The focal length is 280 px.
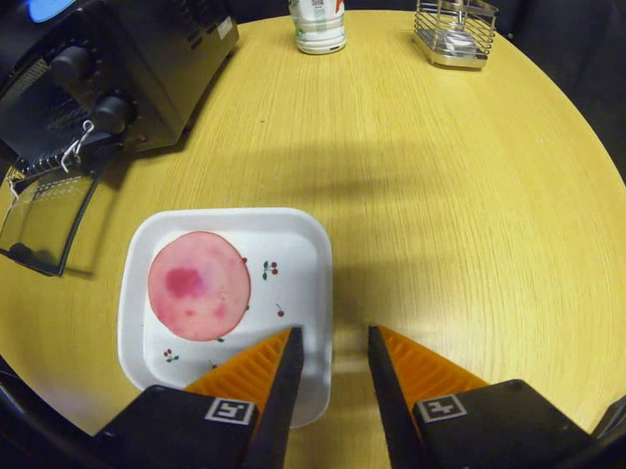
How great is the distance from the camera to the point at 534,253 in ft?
0.478

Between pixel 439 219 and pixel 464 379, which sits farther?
pixel 439 219

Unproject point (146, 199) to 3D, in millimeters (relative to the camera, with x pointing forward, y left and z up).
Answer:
(229, 158, 34)

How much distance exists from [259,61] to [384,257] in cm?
32.5

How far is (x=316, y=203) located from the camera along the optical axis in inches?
7.54

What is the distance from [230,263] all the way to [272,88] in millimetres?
215

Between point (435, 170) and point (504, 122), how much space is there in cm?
10.7

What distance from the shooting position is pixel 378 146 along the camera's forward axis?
202 mm

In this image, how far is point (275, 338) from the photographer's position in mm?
139

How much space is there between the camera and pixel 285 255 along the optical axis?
0.180 meters

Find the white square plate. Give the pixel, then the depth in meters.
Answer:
(296, 242), 0.182 meters

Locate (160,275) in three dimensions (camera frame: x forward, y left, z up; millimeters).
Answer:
(188, 116, -37)

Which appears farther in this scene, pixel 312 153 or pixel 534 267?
pixel 312 153

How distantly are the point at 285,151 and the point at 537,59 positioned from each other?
79.0 centimetres

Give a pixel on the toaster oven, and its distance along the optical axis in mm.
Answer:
(125, 72), 136 mm

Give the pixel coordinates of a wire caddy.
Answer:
(455, 27)

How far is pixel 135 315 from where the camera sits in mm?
174

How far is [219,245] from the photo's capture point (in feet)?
0.622

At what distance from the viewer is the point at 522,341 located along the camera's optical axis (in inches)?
4.93

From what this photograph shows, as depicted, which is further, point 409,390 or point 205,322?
point 205,322

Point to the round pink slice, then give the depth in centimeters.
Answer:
(199, 286), 18.0 centimeters
